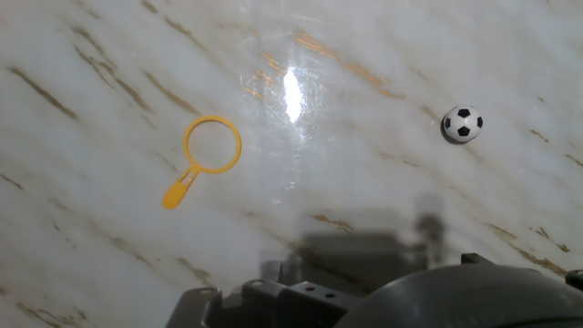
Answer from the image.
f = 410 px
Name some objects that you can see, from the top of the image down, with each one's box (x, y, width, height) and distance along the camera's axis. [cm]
1. small soccer ball: [443, 106, 40, 36]; 39.5 cm
2. yellow magnifying glass: [162, 116, 79, 94]; 42.9 cm

